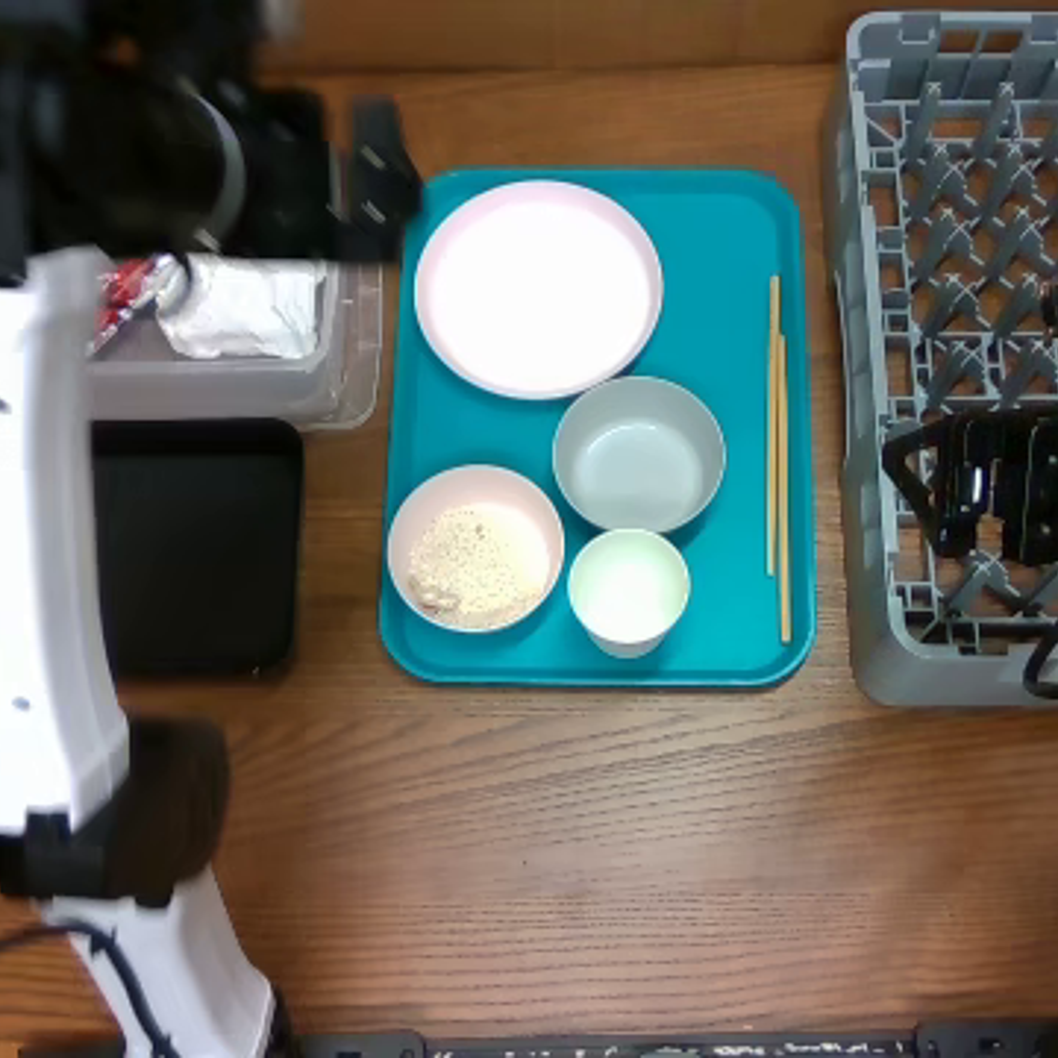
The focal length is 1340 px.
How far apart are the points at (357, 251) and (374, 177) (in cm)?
3.0
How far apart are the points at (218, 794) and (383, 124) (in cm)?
27.6
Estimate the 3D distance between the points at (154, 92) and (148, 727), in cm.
23.0
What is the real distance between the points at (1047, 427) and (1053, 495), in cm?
3.2
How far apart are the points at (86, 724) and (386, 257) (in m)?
0.22
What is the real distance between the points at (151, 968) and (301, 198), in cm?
32.7
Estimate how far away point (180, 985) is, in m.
0.58
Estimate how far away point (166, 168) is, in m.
0.47
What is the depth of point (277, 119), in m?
0.53
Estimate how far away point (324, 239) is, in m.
0.53
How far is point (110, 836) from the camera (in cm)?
42.4
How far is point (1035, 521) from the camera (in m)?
0.59
